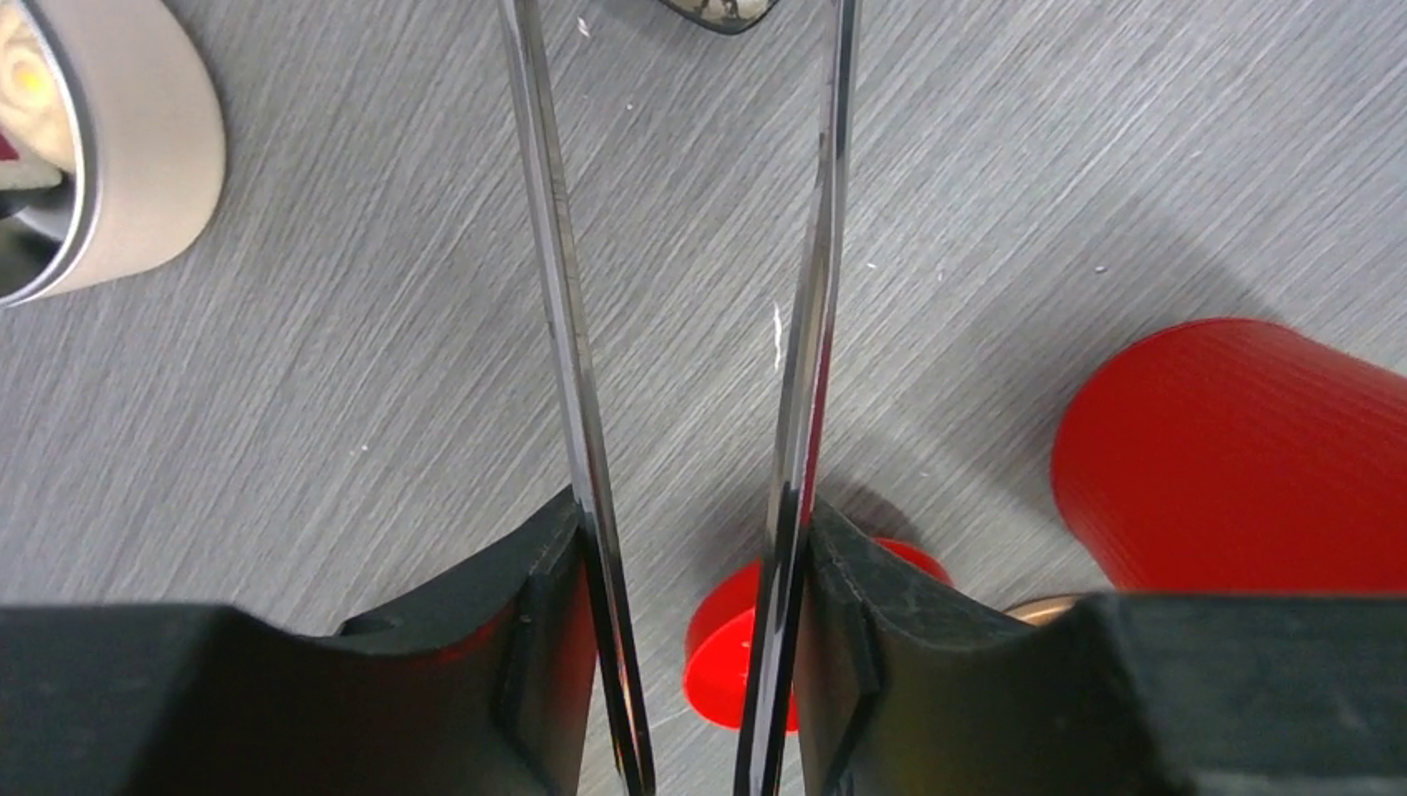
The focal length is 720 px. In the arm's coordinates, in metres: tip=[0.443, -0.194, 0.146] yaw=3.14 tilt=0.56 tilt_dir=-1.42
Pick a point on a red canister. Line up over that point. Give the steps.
Red canister: at (1235, 456)
Going straight down, the gripper lands at: (728, 345)
Gap right in the picture ≈ 0.140 m
Gap up in the picture ≈ -0.010 m
Picture right, in the arm's axes = (cos(yaw), sin(yaw)) = (cos(3.14), sin(3.14)) = (-1.000, 0.002)
Picture up, in the arm's axes = (-sin(yaw), cos(yaw)) = (-0.002, -1.000)
Move = gap right × picture right + gap up × picture up = 0.140 × (-1.000, 0.002) + (-0.010) × (-0.002, -1.000) = (-0.140, 0.010) m
New position = tip + move = (0.443, -0.194) + (-0.140, 0.010) = (0.303, -0.184) m
Length of the move = √((-0.140)² + 0.010²) = 0.140 m
Already lined up (within 0.02 m)? 0.140 ≥ 0.02, so no
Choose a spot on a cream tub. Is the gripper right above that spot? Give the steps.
Cream tub: at (141, 150)
Going straight down, the gripper lands at: (728, 345)
Gap right in the picture ≈ -0.177 m
Gap up in the picture ≈ 0.070 m
Picture right, in the arm's axes = (cos(yaw), sin(yaw)) = (cos(3.14), sin(3.14)) = (-1.000, 0.002)
Picture up, in the arm's axes = (-sin(yaw), cos(yaw)) = (-0.002, -1.000)
Move = gap right × picture right + gap up × picture up = -0.177 × (-1.000, 0.002) + 0.070 × (-0.002, -1.000) = (0.177, -0.070) m
New position = tip + move = (0.443, -0.194) + (0.177, -0.070) = (0.620, -0.264) m
Length of the move = √(0.177² + (-0.070)²) = 0.190 m
Lined up (within 0.02 m)? 0.190 ≥ 0.02, so no
